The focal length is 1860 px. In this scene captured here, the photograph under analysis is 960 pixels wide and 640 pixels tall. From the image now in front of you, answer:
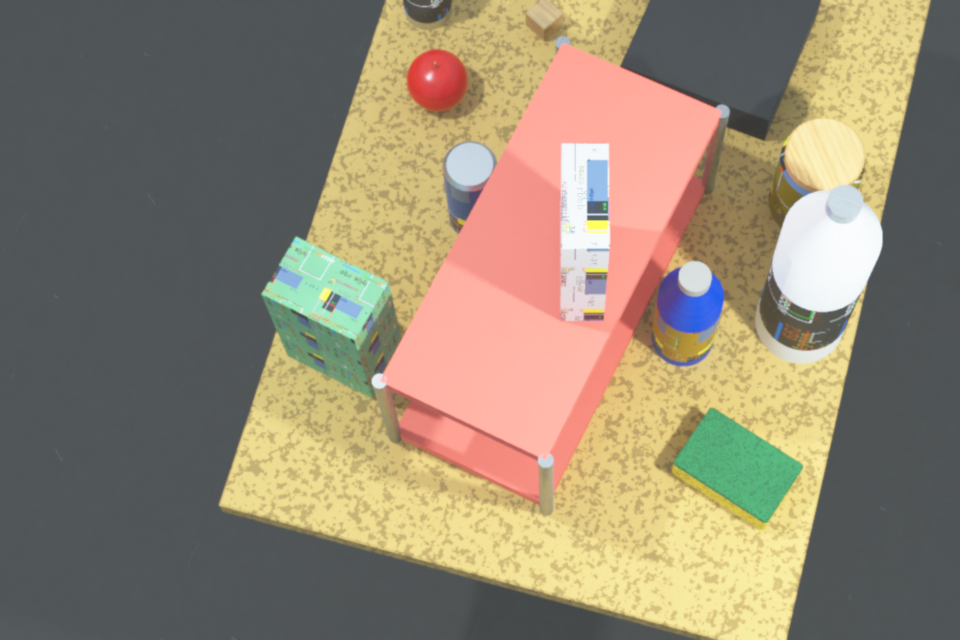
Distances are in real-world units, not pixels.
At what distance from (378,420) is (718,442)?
336 mm

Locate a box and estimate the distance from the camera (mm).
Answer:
[584, 231], 1525 mm

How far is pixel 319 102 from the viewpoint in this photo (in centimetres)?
272.9

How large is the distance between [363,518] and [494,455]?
14.2cm

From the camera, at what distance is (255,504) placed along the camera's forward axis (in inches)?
72.11

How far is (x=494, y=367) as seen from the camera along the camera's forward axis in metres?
1.677

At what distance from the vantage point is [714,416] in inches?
71.11

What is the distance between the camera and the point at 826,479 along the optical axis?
8.253ft

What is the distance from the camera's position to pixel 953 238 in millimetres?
2624

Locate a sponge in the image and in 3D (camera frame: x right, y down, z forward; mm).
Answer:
[737, 468], at (247, 142, 1788)

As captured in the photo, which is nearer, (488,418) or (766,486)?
(488,418)

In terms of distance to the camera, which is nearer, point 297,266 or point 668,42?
point 297,266

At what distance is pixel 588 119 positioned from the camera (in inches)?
69.08

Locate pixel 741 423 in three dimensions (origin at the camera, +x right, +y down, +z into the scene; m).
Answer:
(0.258, 0.102, 1.841)

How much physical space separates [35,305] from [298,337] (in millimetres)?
967

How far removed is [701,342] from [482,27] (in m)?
0.442

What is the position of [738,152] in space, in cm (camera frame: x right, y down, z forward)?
(26.9, -17.4, 193.7)

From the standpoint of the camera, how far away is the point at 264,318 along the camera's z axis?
8.599 feet
